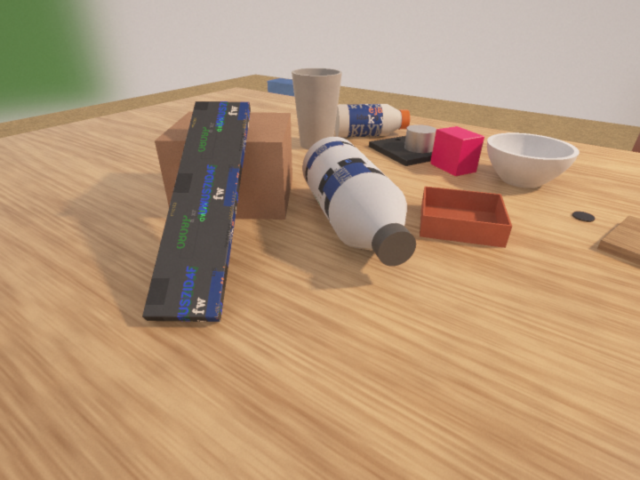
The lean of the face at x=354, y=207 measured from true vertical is 33 degrees.
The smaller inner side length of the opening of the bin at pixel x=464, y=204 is 6.4 centimetres.
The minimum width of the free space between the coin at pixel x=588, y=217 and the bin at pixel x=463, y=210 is 7.7 centimetres.
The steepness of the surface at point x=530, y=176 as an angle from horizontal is 57 degrees.
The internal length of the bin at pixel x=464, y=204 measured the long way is 7.2 centimetres.
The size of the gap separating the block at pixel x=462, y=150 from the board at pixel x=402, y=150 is 0.8 centimetres.
